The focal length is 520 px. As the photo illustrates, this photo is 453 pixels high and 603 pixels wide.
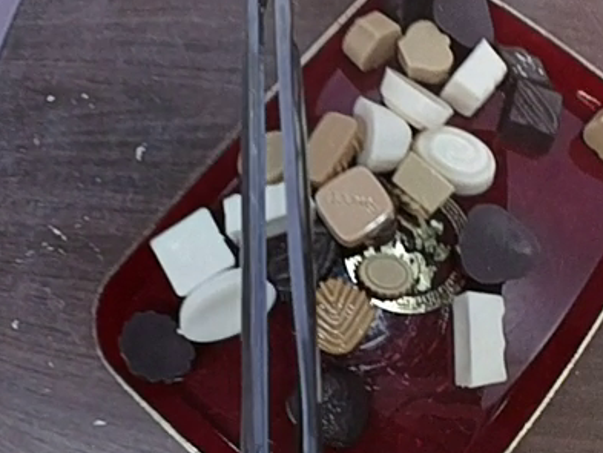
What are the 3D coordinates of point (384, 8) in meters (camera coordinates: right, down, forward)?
(0.039, -0.101, 0.226)

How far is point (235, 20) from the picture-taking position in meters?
0.253

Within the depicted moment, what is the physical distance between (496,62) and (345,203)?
9.2 centimetres

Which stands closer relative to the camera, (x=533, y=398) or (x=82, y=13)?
(x=533, y=398)

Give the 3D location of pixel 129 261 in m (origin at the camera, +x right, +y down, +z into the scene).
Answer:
(-0.070, 0.015, 0.204)

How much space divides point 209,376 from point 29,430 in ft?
0.311

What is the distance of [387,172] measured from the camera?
0.211 metres

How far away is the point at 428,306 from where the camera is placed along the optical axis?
0.208 m

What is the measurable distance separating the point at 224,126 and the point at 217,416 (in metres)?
0.130

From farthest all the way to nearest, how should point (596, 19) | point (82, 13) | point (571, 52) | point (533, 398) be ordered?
1. point (82, 13)
2. point (596, 19)
3. point (571, 52)
4. point (533, 398)

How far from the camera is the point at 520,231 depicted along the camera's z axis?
0.195 m

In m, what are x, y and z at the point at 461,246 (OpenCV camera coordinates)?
(0.062, 0.008, 0.195)

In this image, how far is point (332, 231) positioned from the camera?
20.0 cm

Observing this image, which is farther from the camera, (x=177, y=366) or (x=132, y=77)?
(x=132, y=77)

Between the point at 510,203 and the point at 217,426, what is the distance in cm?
15.6

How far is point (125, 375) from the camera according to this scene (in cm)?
19.2

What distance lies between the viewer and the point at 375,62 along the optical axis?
0.746ft

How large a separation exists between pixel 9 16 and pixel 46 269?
0.163m

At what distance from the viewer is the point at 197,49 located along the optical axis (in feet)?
0.820

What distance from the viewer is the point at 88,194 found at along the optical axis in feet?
0.770

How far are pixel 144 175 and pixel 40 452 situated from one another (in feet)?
0.461

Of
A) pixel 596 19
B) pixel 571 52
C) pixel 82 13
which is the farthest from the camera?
pixel 82 13

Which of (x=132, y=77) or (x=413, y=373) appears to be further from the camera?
(x=132, y=77)
